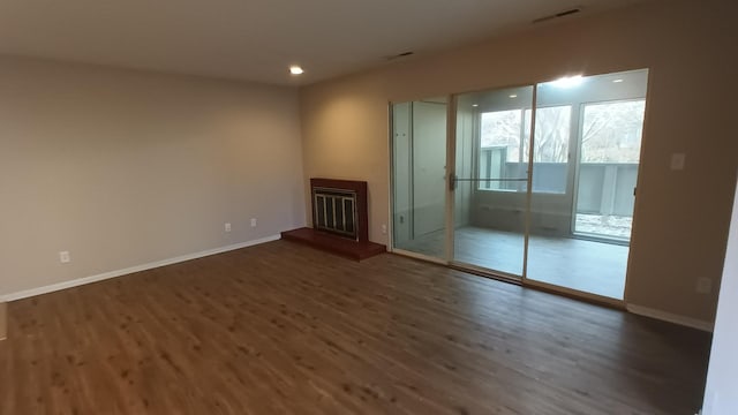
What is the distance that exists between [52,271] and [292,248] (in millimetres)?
2724

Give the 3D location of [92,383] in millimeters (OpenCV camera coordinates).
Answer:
(-1791, 1140, 2318)

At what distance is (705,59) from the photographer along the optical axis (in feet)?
8.49

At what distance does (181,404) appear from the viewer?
2098 millimetres

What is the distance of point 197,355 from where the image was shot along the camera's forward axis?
260 centimetres

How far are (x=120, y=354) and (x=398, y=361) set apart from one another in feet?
6.72

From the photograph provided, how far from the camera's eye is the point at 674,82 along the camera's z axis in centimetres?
272

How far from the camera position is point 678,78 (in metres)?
2.70

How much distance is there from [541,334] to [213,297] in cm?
301

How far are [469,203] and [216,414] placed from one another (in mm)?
3740

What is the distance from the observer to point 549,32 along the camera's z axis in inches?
127

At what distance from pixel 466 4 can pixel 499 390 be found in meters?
2.63

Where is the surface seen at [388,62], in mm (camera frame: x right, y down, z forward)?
(234, -1778, 4395)

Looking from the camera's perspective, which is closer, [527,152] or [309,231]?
[527,152]

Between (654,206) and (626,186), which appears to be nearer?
(654,206)

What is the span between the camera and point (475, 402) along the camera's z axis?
2.05m

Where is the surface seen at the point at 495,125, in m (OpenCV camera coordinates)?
(1.52, -1.00, 4.32)

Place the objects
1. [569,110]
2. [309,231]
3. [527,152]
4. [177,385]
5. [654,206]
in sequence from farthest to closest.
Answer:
[309,231] → [569,110] → [527,152] → [654,206] → [177,385]

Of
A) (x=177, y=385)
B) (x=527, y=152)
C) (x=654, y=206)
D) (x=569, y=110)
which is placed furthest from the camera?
(x=569, y=110)

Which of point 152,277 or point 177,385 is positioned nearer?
point 177,385

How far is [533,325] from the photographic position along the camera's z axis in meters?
2.90

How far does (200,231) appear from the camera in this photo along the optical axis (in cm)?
501

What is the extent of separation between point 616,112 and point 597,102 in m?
0.27
